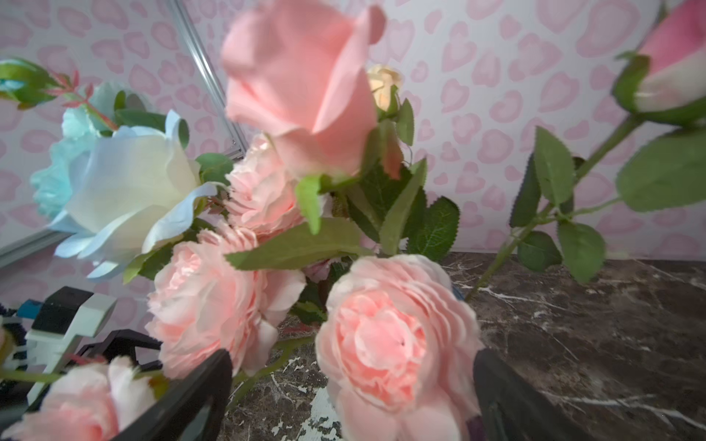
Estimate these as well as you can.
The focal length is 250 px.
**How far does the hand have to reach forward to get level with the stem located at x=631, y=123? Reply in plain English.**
The forward offset of the stem located at x=631, y=123 from the gripper's fingertips along the tool axis is 2.7 inches.

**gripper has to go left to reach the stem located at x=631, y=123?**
no

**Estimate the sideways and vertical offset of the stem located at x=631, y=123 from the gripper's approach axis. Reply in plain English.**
The alignment correction needed for the stem located at x=631, y=123 in gripper coordinates is 5.4 inches to the right and 2.9 inches up.

